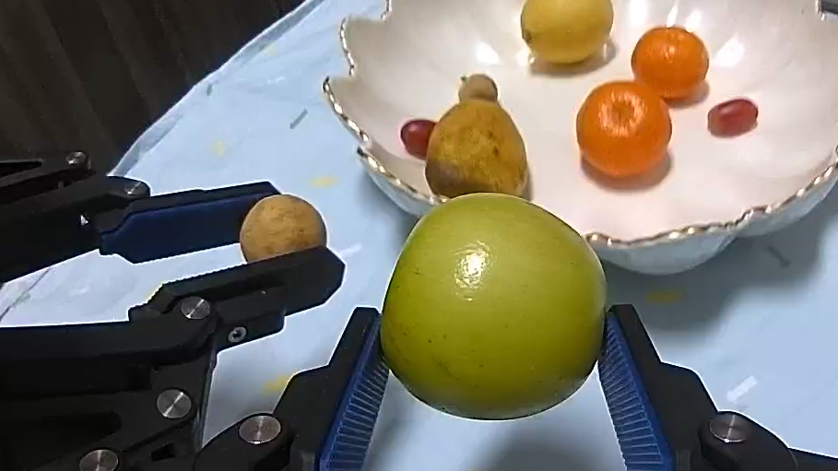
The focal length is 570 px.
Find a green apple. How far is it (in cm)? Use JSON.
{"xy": [496, 294], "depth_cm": 9.7}
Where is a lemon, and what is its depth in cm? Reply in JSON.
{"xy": [568, 11], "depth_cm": 32.2}
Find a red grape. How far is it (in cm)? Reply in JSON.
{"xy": [737, 115], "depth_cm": 28.6}
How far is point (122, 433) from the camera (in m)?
0.080
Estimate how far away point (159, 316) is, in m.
0.110
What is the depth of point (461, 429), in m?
0.200
